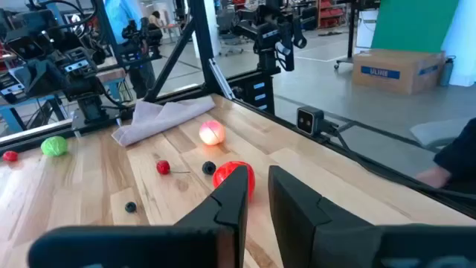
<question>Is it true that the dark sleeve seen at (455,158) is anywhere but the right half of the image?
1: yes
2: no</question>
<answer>2: no</answer>
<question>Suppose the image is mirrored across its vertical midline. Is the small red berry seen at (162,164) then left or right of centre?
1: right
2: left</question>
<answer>1: right</answer>
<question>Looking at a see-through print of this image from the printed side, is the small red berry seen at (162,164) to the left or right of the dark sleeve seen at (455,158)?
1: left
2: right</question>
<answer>1: left</answer>
